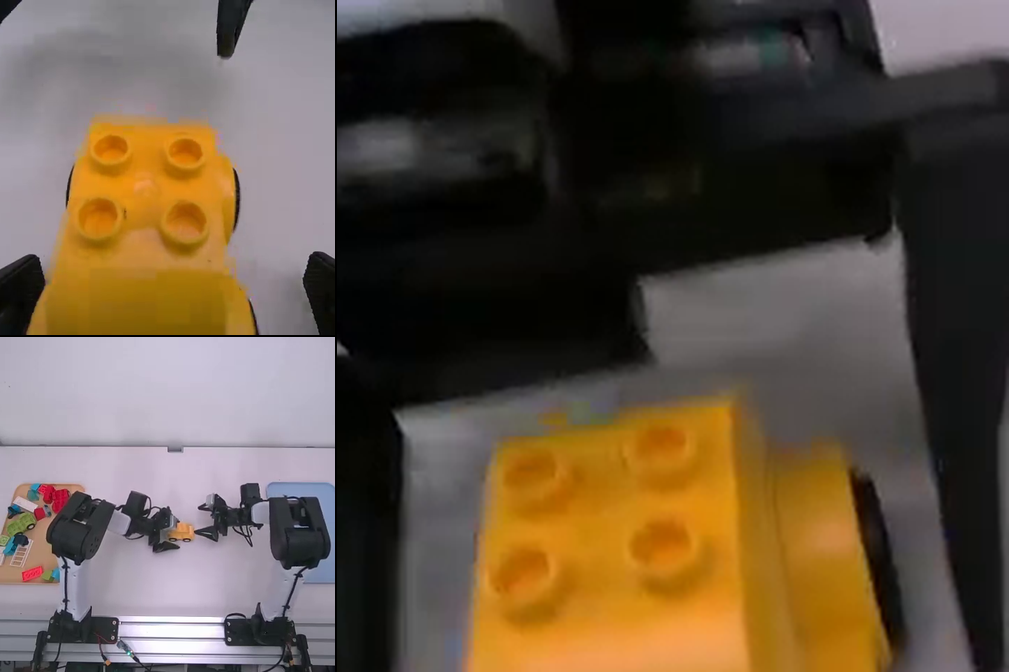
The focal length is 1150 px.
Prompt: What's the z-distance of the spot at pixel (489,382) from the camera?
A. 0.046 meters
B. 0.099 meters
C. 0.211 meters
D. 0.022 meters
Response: C

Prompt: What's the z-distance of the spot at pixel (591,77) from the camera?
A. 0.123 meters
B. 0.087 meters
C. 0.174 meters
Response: C

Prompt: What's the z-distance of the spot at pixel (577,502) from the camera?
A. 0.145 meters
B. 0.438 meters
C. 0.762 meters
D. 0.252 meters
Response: A

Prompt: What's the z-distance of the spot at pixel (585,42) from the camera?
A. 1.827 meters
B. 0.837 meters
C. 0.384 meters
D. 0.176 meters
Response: D

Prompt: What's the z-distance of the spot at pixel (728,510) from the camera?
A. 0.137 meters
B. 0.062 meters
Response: A

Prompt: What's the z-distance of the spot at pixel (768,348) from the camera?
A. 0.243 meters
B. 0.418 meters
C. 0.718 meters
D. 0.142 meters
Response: A

